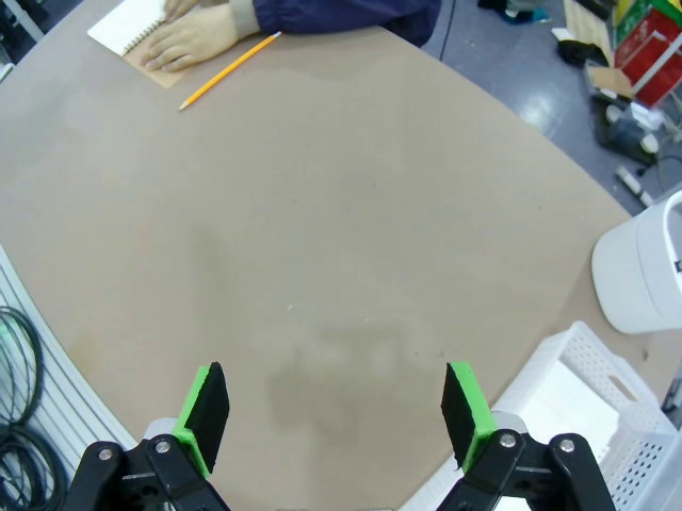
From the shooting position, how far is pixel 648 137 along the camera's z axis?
4.424 feet

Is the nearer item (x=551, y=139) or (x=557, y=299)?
(x=557, y=299)

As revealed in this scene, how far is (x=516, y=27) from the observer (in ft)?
5.158

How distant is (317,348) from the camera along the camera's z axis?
37.8cm

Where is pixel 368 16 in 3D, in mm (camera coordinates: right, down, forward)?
(35, -329, 440)

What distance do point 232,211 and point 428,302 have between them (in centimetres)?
23.1

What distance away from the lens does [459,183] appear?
41.7cm

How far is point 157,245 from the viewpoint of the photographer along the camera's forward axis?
1.324 feet

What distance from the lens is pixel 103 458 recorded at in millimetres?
77

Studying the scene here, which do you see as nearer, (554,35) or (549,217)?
(549,217)

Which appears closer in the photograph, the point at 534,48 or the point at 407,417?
the point at 407,417

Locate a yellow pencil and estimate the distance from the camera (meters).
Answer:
(228, 70), 0.451 meters

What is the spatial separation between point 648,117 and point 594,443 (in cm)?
153.9

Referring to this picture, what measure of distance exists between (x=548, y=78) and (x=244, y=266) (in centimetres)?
177.2

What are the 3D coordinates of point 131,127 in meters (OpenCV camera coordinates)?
(-0.280, -0.183, 0.441)

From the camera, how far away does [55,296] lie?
1.281 ft

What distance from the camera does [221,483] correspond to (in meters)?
0.347

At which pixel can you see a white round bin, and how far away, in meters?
(639, 277), 0.302 meters

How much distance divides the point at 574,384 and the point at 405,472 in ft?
0.686
